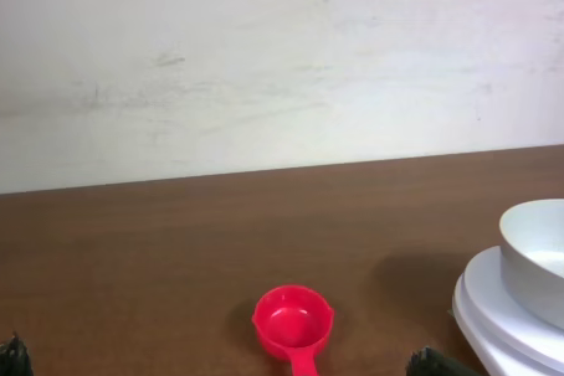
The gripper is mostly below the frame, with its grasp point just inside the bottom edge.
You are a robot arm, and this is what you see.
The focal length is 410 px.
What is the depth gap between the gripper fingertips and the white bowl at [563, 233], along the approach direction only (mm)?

205 mm in the pointing direction.

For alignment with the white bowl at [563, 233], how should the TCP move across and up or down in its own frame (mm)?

The in-plane displacement from the gripper axis to the white bowl at [563, 233] amounts to 263 mm to the right and 71 mm down.

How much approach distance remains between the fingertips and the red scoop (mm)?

Something like 187 mm.

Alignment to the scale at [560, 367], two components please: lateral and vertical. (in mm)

Shift 207 mm to the right and 115 mm down.

